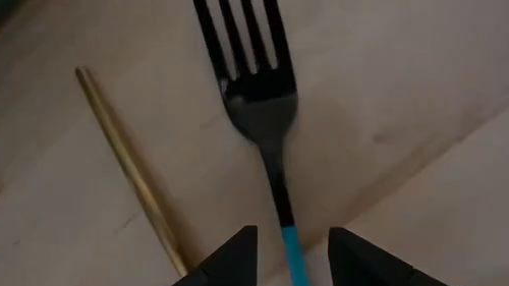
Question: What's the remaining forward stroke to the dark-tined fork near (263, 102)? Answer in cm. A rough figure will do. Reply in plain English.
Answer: Moving straight along its axis, the tool tip reaches the level of the dark-tined fork near (263, 102) after 2 centimeters.

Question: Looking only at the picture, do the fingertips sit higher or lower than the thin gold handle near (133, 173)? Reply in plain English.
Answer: The fingertips are lower in the picture.

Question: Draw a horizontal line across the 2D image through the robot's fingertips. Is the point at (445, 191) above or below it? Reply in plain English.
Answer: The point at (445, 191) appears above the robot's fingertips in the 2D image.

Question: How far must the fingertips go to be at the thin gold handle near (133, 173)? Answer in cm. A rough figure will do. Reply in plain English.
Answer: The distance separating the thin gold handle near (133, 173) from the fingertips is 7 centimeters.

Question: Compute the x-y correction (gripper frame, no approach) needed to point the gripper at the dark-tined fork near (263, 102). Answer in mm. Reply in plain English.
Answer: Aligning the claw with the dark-tined fork near (263, 102) in the end effector's frame takes 11 millimeters left and 44 millimeters up.

